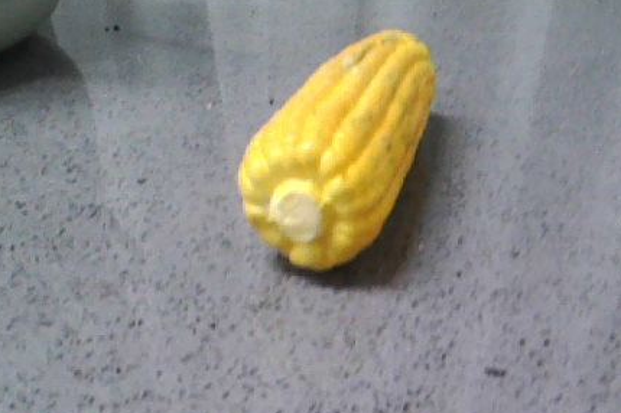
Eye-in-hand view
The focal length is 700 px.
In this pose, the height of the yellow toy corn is 2.0 in.
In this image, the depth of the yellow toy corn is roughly 8.3 in.
